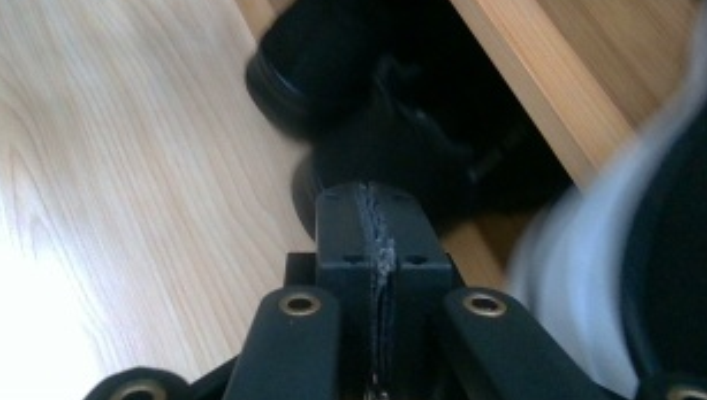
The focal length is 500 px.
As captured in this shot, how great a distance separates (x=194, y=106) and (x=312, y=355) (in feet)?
0.982

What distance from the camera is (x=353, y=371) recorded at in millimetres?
84

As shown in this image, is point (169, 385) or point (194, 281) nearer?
point (169, 385)

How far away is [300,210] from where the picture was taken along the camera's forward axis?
294mm

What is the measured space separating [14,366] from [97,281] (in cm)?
5.9

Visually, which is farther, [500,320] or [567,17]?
[567,17]

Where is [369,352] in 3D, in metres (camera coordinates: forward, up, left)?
(0.083, -0.026, -0.003)

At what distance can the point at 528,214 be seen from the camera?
0.356 metres

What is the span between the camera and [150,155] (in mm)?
311

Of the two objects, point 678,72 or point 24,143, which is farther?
point 24,143

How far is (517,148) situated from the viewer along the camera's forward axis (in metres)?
0.278

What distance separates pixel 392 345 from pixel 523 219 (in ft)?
0.959

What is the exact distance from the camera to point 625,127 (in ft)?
0.494

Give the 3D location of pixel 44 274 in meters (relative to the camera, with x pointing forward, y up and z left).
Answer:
(0.268, -0.043, 0.175)

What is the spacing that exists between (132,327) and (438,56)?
0.219 metres

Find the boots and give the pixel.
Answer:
(365, 100)

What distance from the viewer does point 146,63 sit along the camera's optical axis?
1.103 ft

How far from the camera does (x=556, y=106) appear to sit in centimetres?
14.6
